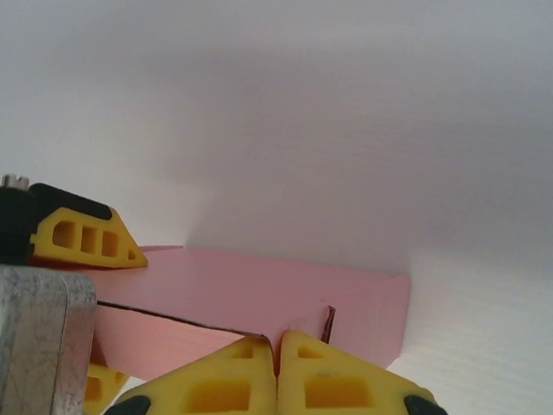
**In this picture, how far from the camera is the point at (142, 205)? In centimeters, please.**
30.2 cm

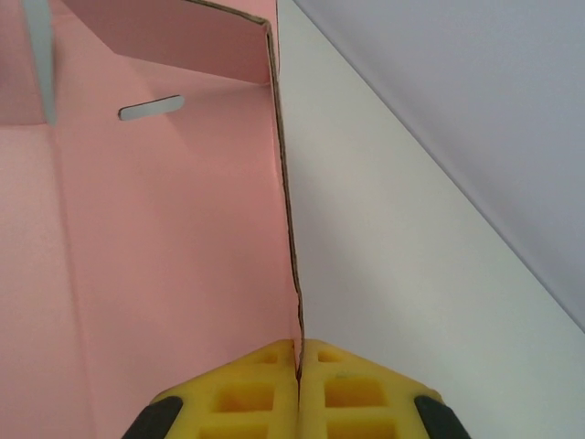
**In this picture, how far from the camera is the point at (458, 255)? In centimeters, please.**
39.3 cm

